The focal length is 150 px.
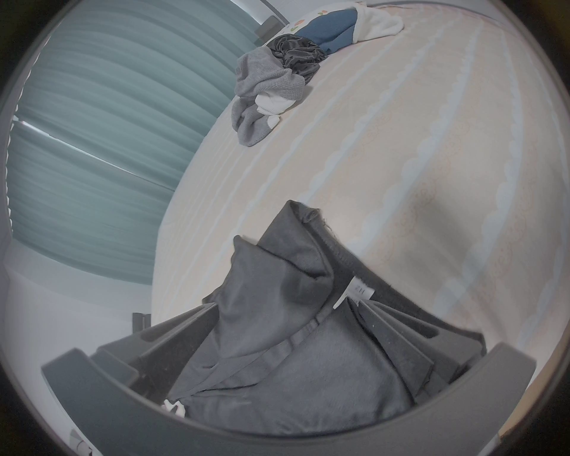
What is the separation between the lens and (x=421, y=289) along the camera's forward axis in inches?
3.11

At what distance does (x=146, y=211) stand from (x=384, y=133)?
195.6cm

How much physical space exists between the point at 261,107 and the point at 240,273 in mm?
343

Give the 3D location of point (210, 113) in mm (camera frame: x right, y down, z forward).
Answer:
(-631, -979, 1052)

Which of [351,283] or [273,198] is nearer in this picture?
[351,283]

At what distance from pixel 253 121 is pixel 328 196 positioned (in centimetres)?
28.3

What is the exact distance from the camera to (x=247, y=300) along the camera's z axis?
0.173 meters

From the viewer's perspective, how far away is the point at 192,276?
0.322 m

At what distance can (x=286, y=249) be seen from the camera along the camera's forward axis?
0.154 meters

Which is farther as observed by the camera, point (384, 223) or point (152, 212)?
point (152, 212)

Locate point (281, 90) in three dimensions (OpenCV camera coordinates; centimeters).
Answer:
(-0.5, -24.6, 21.8)

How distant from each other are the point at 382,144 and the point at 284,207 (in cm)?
12.1

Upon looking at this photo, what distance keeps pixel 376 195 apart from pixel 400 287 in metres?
0.076

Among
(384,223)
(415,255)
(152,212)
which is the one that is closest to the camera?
(415,255)

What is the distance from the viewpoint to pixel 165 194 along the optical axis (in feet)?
4.241

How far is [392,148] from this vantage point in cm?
11.6

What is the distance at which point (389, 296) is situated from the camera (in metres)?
0.091

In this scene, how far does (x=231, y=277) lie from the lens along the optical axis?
204mm

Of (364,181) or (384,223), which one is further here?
(364,181)

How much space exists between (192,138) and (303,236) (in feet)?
4.907

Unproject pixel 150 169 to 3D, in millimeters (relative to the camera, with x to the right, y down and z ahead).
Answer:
(-1228, -533, 1077)

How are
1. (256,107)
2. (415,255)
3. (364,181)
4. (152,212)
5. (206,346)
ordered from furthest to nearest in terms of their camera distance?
(152,212) > (256,107) > (206,346) > (364,181) > (415,255)

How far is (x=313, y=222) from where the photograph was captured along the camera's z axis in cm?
14.6
